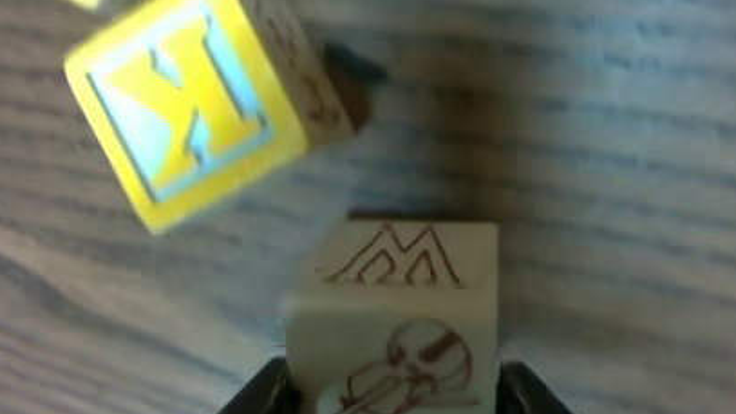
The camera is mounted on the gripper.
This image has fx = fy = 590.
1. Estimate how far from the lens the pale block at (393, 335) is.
From where the picture was taken, the pale block at (393, 335) is about 8.5 centimetres away.
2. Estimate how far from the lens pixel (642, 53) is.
From where the picture was taken, pixel (642, 53) is about 10.0 centimetres away.
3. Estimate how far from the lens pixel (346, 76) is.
From where the picture was taken, pixel (346, 76) is about 11.1 centimetres away.
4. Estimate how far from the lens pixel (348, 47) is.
From where the picture was taken, pixel (348, 47) is about 11.0 centimetres away.
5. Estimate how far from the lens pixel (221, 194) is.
From where the picture was taken, pixel (221, 194) is about 8.7 centimetres away.
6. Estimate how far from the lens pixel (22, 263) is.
From where the picture was taken, pixel (22, 263) is about 13.2 centimetres away.
